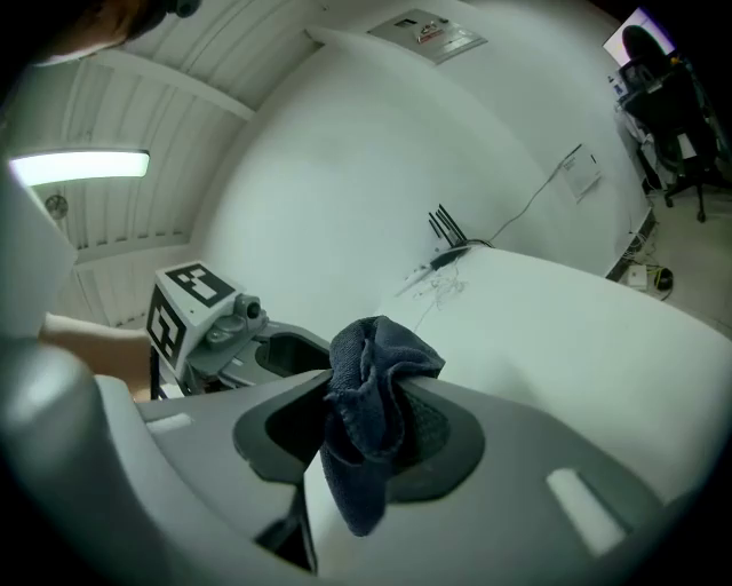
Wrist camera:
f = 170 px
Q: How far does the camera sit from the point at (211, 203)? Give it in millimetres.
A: 1420
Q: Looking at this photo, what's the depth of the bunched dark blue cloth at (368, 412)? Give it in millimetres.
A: 82
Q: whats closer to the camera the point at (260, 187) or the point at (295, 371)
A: point at (295, 371)
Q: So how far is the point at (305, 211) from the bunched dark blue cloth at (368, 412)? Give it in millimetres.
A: 1257
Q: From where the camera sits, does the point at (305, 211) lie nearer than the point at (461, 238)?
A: No
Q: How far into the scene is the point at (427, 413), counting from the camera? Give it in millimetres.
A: 65
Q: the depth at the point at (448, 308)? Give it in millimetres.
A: 383
